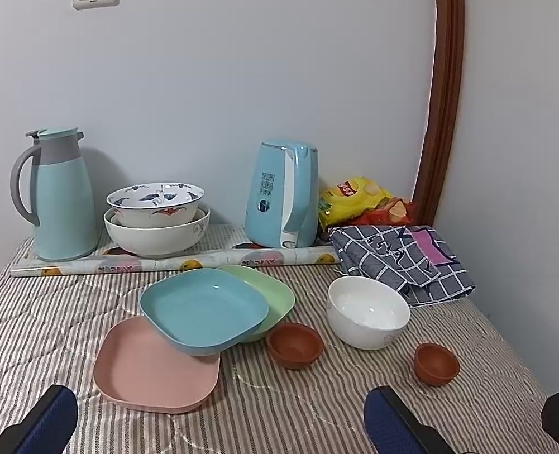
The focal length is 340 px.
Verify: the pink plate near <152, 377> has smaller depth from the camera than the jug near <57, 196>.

yes

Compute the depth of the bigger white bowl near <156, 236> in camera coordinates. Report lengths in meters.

0.525

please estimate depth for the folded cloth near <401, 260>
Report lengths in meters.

0.627

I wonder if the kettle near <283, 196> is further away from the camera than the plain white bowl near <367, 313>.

yes

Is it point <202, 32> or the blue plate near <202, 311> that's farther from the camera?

point <202, 32>

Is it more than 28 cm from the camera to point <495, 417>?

yes

